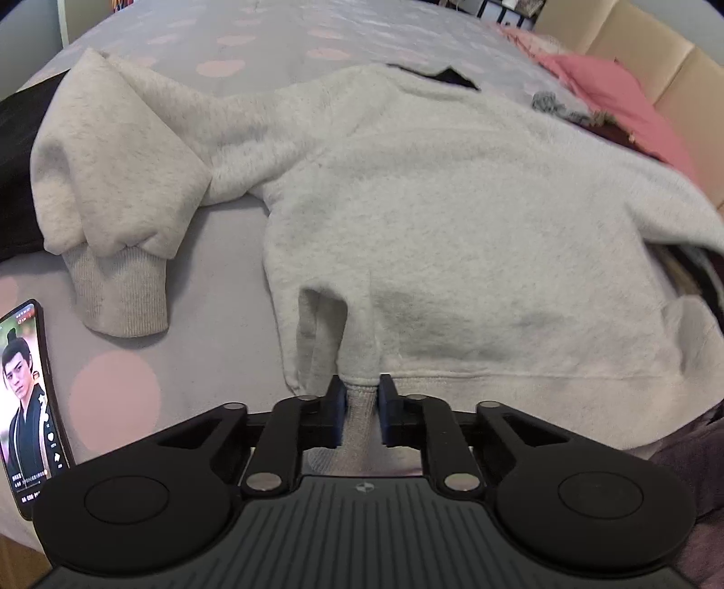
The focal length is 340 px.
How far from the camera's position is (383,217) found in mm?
257

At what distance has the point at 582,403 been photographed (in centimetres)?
20.8

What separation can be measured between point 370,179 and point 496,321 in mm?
151

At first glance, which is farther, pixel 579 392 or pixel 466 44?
pixel 466 44

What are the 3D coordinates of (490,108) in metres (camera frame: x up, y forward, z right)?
(0.282, 0.408, 0.181)

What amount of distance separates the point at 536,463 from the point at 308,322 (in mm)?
145

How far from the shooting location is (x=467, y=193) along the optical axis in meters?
0.298

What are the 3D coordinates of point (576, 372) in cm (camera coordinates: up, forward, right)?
(-5.2, 22.0, 16.2)

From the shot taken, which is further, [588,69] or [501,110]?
[588,69]

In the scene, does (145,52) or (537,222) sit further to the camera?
(145,52)

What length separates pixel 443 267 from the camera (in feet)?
0.808

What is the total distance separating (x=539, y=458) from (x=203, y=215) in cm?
25.7

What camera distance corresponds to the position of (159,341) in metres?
0.187

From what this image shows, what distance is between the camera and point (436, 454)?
2.78 inches

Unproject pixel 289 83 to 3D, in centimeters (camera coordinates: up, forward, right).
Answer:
(27.7, 35.5, -9.5)

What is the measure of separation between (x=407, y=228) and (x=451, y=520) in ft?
0.755

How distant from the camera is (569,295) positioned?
0.859 ft

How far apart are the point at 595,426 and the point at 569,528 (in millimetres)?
216

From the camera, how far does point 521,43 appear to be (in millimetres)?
930

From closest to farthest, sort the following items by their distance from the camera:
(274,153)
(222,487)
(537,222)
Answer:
(222,487) < (274,153) < (537,222)

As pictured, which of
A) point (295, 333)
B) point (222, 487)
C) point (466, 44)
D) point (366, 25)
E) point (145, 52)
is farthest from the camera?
point (466, 44)

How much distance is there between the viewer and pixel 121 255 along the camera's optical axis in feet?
0.517

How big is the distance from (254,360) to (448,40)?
90.8 cm
